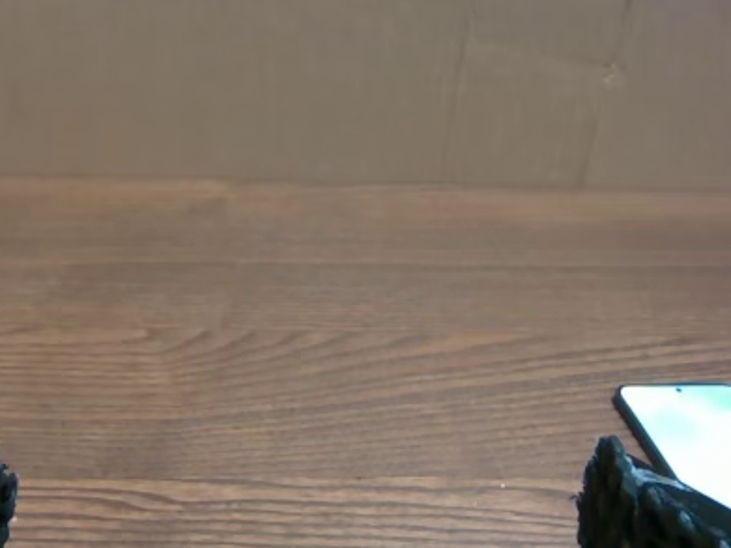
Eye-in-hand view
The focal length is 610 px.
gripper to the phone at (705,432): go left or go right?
right
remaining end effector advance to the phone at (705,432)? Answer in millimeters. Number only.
184
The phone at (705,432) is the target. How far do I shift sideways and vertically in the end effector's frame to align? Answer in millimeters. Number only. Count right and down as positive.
(220, 156)
